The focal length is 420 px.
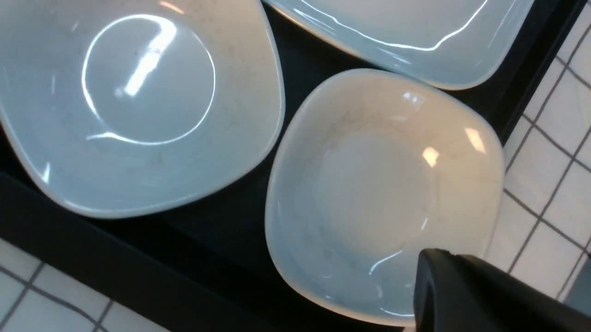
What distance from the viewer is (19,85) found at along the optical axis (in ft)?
0.601

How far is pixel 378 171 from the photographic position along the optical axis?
24.1 cm

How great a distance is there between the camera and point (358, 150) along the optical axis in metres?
0.238

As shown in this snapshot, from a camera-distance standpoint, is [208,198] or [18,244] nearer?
[18,244]

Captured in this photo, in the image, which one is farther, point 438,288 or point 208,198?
point 208,198

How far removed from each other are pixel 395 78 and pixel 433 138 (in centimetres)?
4.5

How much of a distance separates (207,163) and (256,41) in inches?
2.59

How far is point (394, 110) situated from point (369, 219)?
63 millimetres

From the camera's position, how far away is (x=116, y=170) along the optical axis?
203mm

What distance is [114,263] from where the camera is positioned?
19.1 cm

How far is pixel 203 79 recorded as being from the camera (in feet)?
0.713

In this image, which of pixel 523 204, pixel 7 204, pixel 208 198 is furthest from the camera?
pixel 523 204

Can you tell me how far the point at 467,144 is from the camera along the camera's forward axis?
0.761 feet

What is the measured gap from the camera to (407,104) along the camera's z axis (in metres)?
0.228

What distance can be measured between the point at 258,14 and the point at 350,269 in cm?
14.4

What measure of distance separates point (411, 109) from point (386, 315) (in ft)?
0.365

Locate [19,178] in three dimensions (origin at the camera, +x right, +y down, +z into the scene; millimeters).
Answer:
(-123, 3, 186)

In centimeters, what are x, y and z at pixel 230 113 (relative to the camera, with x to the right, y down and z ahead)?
(-3.5, -3.0, 21.7)

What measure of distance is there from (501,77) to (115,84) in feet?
0.728

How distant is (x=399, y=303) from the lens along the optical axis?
0.739 ft

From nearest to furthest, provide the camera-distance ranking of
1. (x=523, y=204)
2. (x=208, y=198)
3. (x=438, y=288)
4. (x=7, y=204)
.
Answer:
(x=438, y=288) → (x=7, y=204) → (x=208, y=198) → (x=523, y=204)

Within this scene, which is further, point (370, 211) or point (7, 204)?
point (370, 211)

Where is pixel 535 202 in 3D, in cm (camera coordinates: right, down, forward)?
(15.2, 2.0, 26.9)
